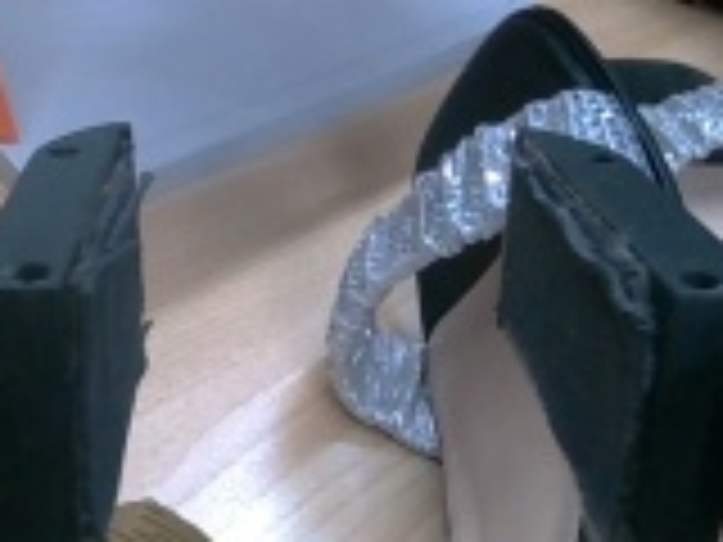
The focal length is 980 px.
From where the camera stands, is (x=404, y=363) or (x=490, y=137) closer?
(x=490, y=137)

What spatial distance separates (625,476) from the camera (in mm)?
87

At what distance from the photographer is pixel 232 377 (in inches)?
10.34

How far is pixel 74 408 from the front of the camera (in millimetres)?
79

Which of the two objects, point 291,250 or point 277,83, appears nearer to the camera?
point 291,250

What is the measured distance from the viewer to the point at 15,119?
0.292 m

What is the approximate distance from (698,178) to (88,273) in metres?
0.304

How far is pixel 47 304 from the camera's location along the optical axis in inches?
3.00

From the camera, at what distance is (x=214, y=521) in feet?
0.770

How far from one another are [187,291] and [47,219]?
193 millimetres

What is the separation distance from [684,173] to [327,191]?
12.5 cm

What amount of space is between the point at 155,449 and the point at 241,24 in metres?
0.177

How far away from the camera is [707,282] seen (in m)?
0.084

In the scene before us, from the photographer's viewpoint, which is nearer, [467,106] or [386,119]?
[467,106]

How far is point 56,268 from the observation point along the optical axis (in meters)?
0.079

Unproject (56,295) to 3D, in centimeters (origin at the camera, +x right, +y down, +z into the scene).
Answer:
(-2.4, 0.2, 7.6)

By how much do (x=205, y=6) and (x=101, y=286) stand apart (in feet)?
0.967

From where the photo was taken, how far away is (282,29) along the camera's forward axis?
14.15 inches

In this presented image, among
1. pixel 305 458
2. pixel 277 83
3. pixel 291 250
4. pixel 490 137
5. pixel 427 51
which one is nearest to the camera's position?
pixel 490 137

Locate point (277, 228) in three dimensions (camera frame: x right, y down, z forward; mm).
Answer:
(-27, -13, 303)

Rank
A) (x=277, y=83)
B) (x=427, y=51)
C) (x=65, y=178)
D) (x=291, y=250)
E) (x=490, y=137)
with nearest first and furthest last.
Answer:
(x=65, y=178) < (x=490, y=137) < (x=291, y=250) < (x=277, y=83) < (x=427, y=51)

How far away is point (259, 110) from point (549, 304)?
232mm

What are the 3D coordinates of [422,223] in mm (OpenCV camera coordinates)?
(13, -11, 226)
